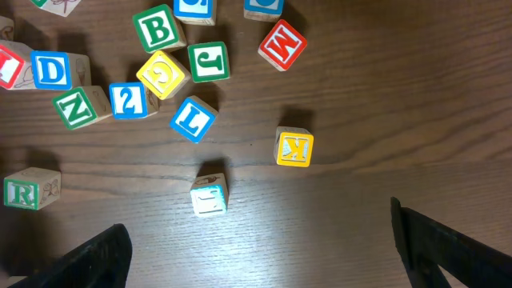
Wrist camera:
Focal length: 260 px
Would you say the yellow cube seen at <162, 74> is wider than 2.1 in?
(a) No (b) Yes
(a)
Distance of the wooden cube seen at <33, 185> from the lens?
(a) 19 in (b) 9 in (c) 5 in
(b)
